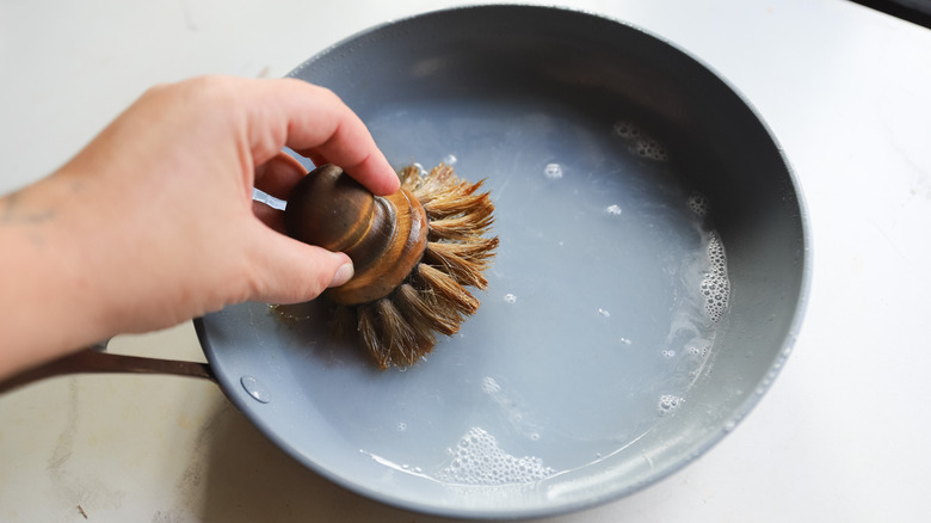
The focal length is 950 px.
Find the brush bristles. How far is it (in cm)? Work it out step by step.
Position in the image: (435, 274)
Endpoints: (384, 367), (475, 183)
Size in pixels = sqrt((475 - 384)^2 + (367 - 183)^2) = 205 px
True size ≈ 7.8 cm
Distance = focal length * true size / size in pixels = 950 * 7.8 / 205 = 36.1 cm
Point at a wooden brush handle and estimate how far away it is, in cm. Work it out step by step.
Position in the image: (358, 231)
Endpoints: (295, 185), (411, 270)
Size in pixels = sqrt((411 - 295)^2 + (270 - 185)^2) = 144 px
True size ≈ 5.0 cm
Distance = focal length * true size / size in pixels = 950 * 5.0 / 144 = 33.0 cm
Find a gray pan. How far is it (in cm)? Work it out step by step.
Position in the image: (571, 274)
Endpoints: (346, 484), (723, 82)
Size in pixels = sqrt((723 - 346)^2 + (484 - 82)^2) = 551 px
True size ≈ 21.2 cm
Distance = focal length * true size / size in pixels = 950 * 21.2 / 551 = 36.6 cm
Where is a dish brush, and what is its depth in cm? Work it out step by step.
Position in the image: (399, 254)
Endpoints: (315, 168), (461, 324)
Size in pixels = sqrt((461 - 315)^2 + (324 - 168)^2) = 214 px
True size ≈ 8.0 cm
Distance = focal length * true size / size in pixels = 950 * 8.0 / 214 = 35.5 cm
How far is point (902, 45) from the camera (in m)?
0.431
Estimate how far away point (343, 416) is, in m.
0.351
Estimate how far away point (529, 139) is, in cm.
40.9
